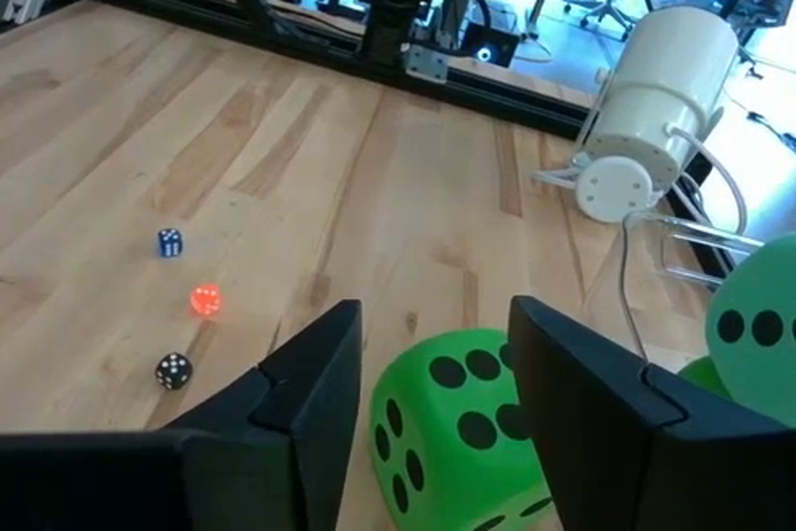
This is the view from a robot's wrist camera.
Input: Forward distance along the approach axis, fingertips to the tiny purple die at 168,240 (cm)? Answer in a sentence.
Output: In the pointing direction, the distance still to close between the jaws and the tiny purple die at 168,240 is 22.8 centimeters.
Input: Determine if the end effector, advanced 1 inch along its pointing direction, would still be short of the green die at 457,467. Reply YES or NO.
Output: YES
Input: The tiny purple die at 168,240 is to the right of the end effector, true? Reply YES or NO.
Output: NO
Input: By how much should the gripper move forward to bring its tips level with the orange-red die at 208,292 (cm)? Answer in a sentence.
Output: Projected onto the approach axis, the distance from the fingertips to the orange-red die at 208,292 comes to 19.3 centimeters.
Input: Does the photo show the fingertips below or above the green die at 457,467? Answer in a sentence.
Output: In the photo, the fingertips are above the green die at 457,467.
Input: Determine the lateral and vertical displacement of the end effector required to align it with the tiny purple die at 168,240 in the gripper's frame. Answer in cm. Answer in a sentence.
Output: In the tool frame, pointing the fingers straight at the tiny purple die at 168,240 calls for a shift of 16.0 centimeters left and 6.6 centimeters down.
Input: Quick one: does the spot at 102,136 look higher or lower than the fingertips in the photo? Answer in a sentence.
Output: The spot at 102,136 is higher in the photo.
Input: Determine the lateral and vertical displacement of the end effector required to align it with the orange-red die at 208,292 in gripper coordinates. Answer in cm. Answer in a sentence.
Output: To line the gripper up with the orange-red die at 208,292 in its own frame, it should move 12.5 centimeters left and 8.6 centimeters down.
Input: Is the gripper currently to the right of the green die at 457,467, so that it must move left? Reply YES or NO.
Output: NO
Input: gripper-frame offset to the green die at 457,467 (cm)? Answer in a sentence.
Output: Measured from the fingertips in the end effector's frame, the green die at 457,467 lies 1.4 centimeters right, 10.0 centimeters down and 6.6 centimeters forward.
